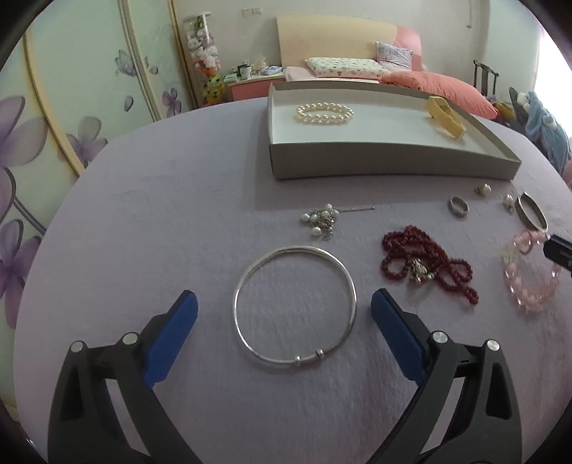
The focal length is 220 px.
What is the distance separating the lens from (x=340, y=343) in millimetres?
102

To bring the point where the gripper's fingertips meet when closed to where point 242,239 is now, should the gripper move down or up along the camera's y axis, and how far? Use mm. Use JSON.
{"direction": "up", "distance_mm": 31}

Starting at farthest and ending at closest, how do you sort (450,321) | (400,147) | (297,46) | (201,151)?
1. (297,46)
2. (201,151)
3. (400,147)
4. (450,321)

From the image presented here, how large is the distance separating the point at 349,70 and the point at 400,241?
1.773m

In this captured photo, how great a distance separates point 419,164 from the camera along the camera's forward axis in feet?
0.537

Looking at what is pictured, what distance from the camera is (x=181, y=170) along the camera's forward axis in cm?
20.8

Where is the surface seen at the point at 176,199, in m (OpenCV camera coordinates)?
(-0.099, -0.030, 0.180)

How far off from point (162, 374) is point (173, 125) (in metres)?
0.357

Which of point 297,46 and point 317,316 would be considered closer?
point 317,316

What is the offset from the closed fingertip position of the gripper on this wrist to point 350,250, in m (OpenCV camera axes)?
(0.042, -0.024, 0.006)

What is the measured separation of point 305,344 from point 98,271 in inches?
7.15

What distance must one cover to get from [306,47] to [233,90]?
30.96 inches

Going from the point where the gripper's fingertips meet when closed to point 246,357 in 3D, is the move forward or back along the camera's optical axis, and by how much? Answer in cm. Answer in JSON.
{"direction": "back", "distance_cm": 2.9}

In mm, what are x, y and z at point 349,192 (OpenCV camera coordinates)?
(51, -32, 167)

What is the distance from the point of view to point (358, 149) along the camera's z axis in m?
0.155

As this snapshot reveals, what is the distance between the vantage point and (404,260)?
0.127 m

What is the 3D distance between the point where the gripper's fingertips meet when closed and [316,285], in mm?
20

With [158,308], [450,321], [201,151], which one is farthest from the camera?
[201,151]

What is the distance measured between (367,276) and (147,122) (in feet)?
4.743

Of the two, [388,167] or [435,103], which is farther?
[435,103]

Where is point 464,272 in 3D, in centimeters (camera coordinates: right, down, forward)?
(12.6, 2.8, 11.5)

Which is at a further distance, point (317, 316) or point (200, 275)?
point (200, 275)

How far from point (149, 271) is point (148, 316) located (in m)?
0.034

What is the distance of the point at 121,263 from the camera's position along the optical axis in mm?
143

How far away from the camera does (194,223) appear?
0.527ft

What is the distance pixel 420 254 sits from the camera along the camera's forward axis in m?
0.125

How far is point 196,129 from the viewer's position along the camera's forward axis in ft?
0.889
